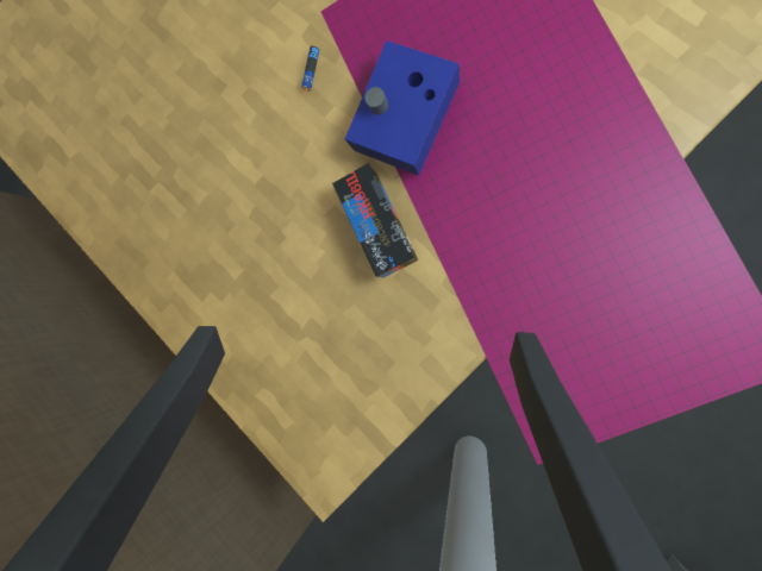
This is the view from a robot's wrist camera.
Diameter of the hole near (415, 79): 0.6 inches
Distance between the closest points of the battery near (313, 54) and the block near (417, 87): 2.8 inches
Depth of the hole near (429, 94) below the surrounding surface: 0.5 inches
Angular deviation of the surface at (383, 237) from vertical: 90°
